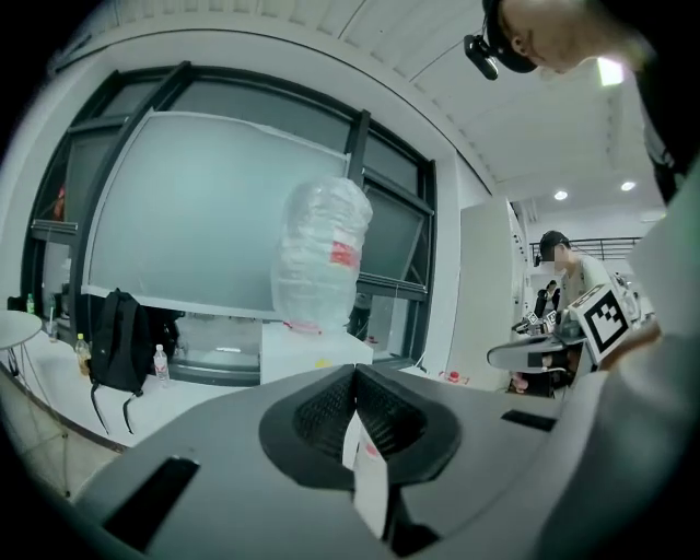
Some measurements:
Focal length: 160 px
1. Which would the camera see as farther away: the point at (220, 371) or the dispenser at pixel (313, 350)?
the point at (220, 371)
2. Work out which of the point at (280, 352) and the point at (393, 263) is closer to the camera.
the point at (280, 352)
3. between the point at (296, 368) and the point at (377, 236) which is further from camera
the point at (377, 236)
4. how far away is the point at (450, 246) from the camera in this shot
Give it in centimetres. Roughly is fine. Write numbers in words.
one hundred thirty centimetres
